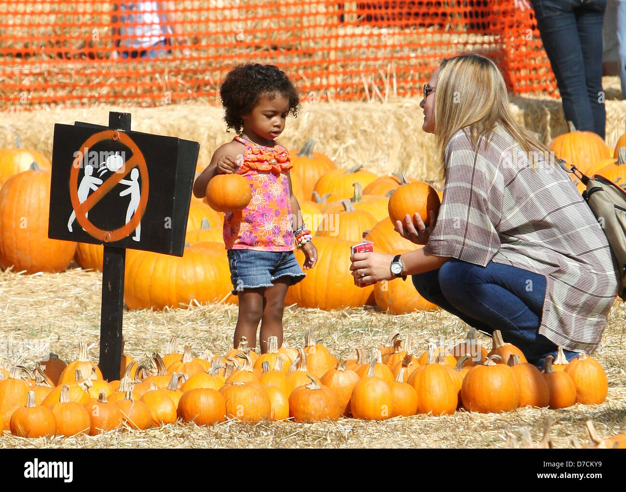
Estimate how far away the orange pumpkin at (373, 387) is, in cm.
333.4
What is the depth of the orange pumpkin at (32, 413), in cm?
310.7
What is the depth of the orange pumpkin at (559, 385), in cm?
346.9
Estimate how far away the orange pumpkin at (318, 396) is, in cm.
330.9
